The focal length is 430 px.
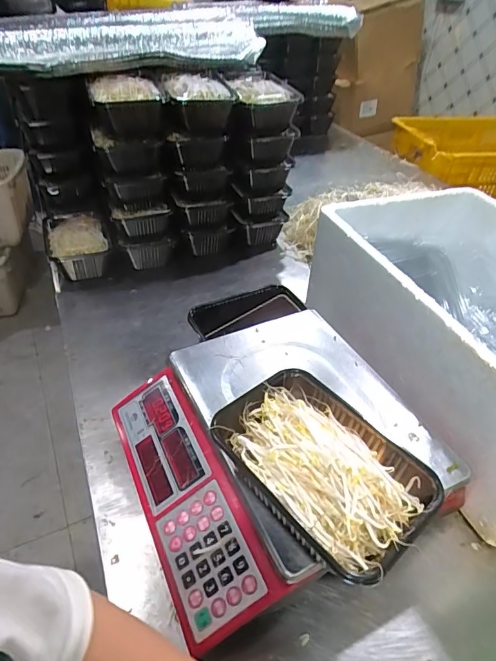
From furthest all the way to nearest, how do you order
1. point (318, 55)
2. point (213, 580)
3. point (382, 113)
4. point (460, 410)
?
point (382, 113) > point (318, 55) > point (460, 410) > point (213, 580)

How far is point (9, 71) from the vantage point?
2.379 feet

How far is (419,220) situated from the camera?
2.489 feet

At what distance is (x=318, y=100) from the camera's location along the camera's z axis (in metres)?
1.433

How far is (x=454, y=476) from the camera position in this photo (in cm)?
43.0

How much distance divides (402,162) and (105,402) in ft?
3.945

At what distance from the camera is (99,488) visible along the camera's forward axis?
53.1 centimetres

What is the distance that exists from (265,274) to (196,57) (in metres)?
0.426

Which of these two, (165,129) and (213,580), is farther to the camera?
(165,129)

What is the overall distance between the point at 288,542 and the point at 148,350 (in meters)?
0.412

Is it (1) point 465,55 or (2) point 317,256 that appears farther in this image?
(1) point 465,55

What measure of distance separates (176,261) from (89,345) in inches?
10.83

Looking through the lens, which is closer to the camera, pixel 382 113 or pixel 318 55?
pixel 318 55

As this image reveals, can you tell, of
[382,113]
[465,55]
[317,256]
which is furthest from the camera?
[382,113]

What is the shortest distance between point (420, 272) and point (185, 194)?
0.457 meters

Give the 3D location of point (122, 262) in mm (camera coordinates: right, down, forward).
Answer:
(-246, -134, 854)

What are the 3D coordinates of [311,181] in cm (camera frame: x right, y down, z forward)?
(18.9, -44.4, 129.5)

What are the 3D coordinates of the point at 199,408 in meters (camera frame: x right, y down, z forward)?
(-0.058, 0.092, 0.516)

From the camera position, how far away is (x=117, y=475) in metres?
0.540

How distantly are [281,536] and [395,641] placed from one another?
0.162 m

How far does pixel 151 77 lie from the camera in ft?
2.447

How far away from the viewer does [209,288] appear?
0.826 m

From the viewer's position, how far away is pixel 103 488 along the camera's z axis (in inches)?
20.82
